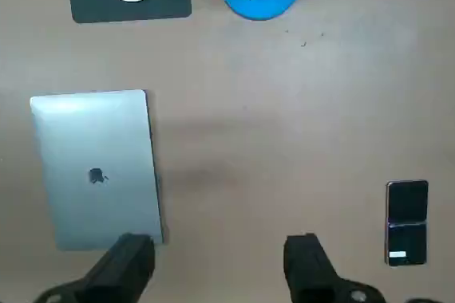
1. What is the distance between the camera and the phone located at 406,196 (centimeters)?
56.8 centimeters.
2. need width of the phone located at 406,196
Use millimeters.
77 millimeters.
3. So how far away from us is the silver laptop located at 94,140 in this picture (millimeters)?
561 millimeters.
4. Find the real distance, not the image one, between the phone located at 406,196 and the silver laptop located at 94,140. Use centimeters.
58.3 centimeters.
